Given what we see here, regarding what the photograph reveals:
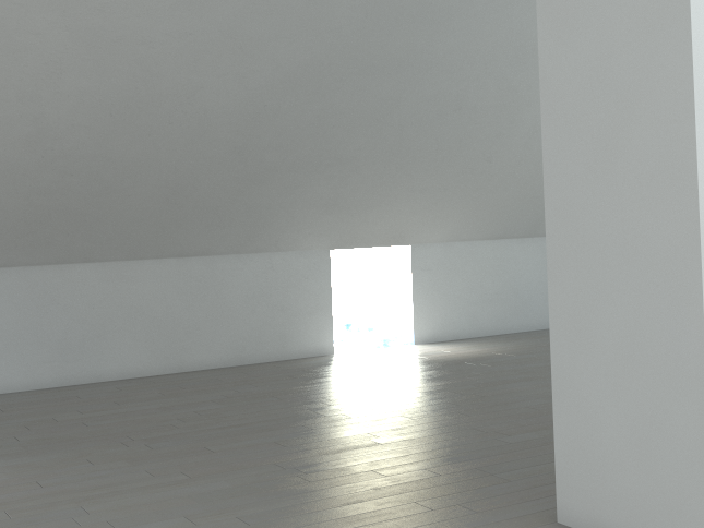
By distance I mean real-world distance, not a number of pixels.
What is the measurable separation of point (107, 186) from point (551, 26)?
12.4 feet

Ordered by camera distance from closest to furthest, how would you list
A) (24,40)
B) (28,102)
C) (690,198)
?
1. (690,198)
2. (24,40)
3. (28,102)

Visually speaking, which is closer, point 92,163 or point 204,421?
point 204,421

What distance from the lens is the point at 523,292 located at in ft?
31.2

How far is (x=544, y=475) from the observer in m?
4.48

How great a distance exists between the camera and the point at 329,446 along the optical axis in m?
5.11

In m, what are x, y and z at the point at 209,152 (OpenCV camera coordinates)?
(-0.99, -0.77, 6.62)

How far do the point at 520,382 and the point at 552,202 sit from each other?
3.30m

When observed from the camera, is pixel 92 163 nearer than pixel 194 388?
Yes

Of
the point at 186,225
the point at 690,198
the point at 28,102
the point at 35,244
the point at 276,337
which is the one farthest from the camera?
the point at 276,337

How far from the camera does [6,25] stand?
199 inches

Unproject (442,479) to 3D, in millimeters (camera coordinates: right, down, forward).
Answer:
(403, 963, 4445)

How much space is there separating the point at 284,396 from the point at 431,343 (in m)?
2.68

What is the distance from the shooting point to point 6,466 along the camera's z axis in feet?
16.0

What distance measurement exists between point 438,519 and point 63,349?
163 inches

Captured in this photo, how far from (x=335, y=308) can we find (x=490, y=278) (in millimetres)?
12764

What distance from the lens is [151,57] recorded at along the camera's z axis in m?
5.65

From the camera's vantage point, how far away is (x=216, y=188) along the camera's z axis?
7014 millimetres

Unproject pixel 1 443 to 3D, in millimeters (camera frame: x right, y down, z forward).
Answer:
(-1951, 999, 5371)

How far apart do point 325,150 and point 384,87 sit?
69 centimetres

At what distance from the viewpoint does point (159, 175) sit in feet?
21.8

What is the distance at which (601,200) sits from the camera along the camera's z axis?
3.50 metres
